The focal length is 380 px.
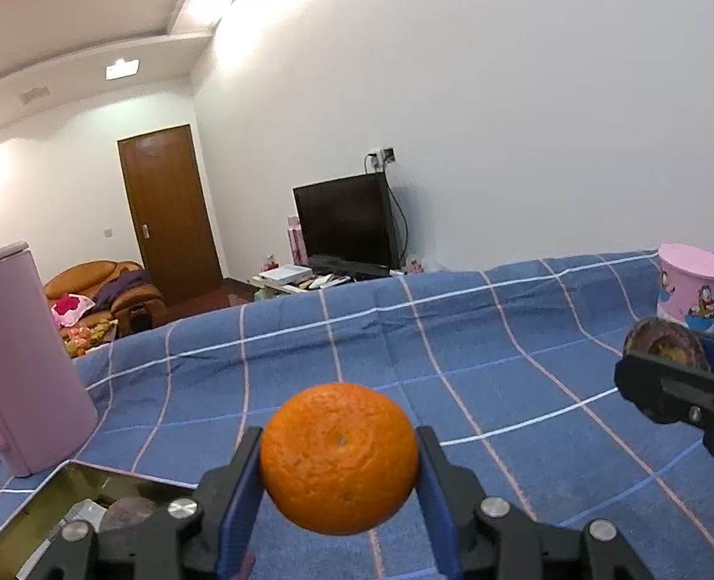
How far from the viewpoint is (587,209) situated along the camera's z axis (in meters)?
1.00

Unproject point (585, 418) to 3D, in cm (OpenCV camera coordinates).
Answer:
(17.1, 8.9, 22.8)

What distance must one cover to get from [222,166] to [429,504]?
3.94m

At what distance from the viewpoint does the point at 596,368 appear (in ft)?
0.94

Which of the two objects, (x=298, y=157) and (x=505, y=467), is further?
(x=298, y=157)

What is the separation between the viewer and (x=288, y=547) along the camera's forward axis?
16.8 cm

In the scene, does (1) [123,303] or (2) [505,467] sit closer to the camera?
(2) [505,467]

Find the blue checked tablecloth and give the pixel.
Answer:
[472, 351]

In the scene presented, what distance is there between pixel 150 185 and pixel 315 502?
175.74 inches

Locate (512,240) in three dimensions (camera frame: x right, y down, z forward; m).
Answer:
(0.569, -0.195, 1.293)

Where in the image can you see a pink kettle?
(2,363)

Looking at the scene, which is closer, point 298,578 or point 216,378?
point 298,578

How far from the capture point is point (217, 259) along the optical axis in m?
4.32

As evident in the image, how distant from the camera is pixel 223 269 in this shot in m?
4.37

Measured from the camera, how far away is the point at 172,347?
37.3 centimetres

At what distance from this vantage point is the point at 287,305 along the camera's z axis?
39.7 centimetres

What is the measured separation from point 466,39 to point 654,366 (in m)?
1.45

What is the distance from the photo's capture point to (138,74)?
3167 mm

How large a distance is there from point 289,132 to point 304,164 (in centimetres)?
27.3
